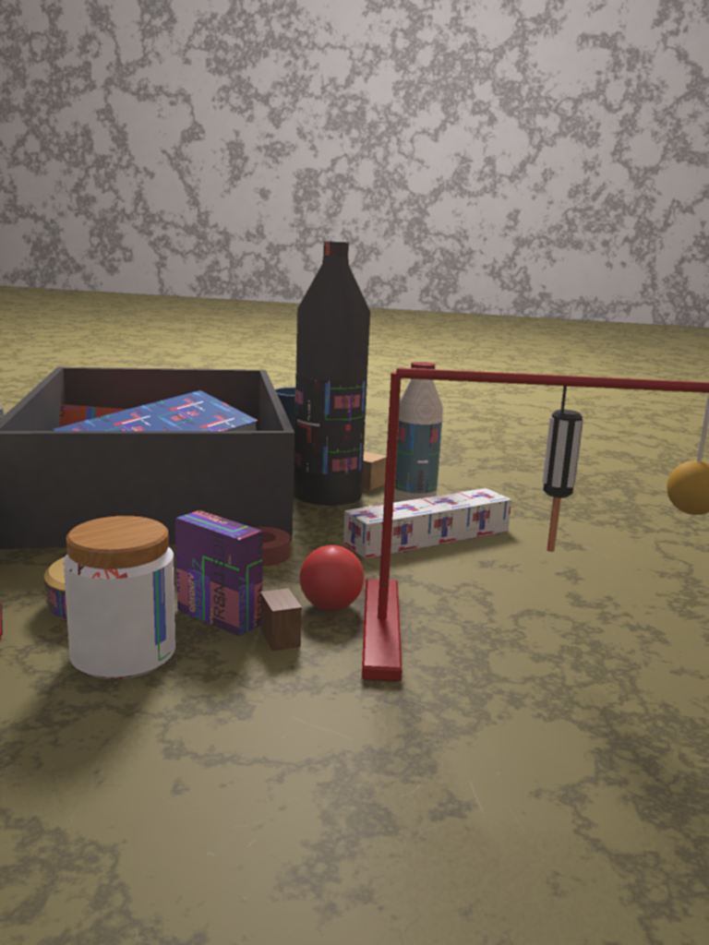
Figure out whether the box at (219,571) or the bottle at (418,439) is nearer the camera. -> box
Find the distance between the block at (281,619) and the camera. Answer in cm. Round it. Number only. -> 62
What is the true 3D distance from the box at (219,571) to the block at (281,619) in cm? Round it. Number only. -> 7
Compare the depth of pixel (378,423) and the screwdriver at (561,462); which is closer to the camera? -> screwdriver at (561,462)
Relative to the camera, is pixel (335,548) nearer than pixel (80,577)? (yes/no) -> No.
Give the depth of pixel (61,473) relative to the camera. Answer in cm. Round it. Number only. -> 78
